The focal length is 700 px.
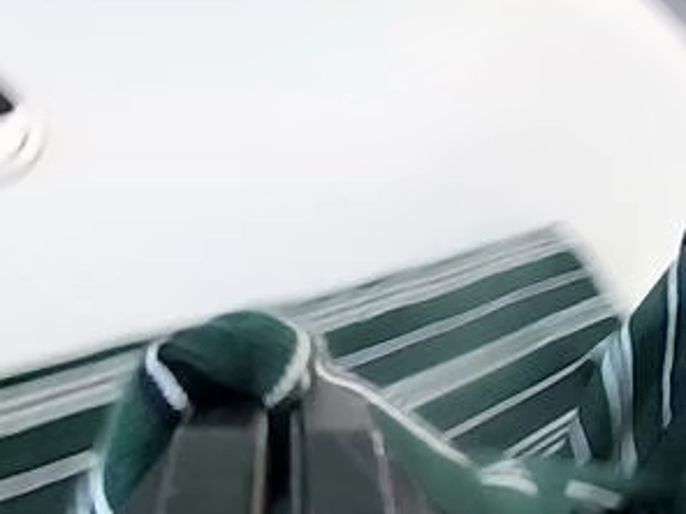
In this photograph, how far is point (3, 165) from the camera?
0.222m

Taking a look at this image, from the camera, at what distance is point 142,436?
0.267 feet

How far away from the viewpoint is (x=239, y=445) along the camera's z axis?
2.83 inches

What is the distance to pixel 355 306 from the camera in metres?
0.268

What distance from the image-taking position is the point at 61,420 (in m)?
0.180
